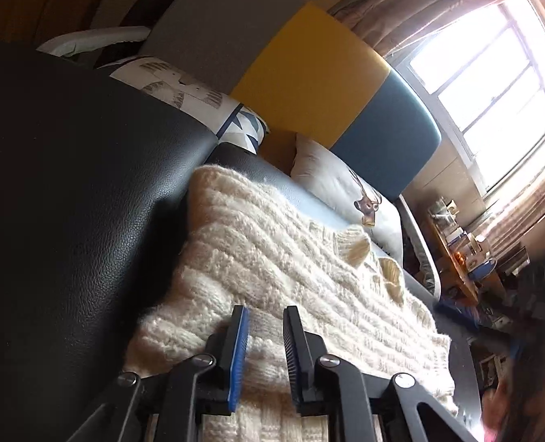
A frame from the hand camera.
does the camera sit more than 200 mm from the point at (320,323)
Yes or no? No.
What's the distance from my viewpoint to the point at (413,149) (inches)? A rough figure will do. About 34 in.
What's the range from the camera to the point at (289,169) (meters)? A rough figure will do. About 0.85 m.
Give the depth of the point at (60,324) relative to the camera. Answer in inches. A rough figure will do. About 4 in.
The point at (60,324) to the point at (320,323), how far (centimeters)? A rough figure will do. About 17 cm.
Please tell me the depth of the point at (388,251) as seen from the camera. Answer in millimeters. About 770 mm.
